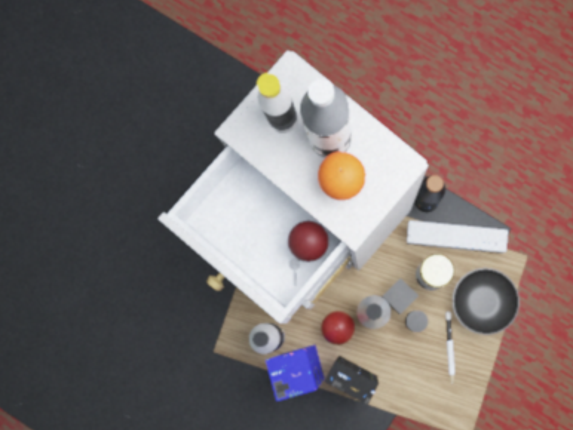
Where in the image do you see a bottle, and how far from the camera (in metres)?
(373, 312), 1.079 metres

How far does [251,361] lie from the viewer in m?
1.28

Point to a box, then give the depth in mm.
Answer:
(352, 380), 1084 mm

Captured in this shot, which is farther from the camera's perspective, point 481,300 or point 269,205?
point 481,300

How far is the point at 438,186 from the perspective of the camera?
1.13 m

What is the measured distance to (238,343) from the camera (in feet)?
4.24

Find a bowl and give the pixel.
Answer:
(486,301)

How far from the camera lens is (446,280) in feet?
3.73

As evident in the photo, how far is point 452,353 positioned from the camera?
1.22 metres

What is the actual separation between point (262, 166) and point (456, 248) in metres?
0.51

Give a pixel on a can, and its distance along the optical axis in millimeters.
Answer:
(435, 272), 1144 millimeters

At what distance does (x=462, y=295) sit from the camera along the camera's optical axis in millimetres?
1238

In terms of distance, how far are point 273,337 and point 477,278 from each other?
440mm

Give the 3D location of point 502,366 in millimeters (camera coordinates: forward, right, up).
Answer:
(2030, 754, -532)

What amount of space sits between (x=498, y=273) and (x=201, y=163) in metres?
0.68

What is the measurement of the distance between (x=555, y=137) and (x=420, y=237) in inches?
46.77

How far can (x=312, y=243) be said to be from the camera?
0.95 meters

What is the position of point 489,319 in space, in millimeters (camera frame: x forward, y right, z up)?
(1226, 424, -219)

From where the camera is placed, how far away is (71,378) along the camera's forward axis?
1.33m
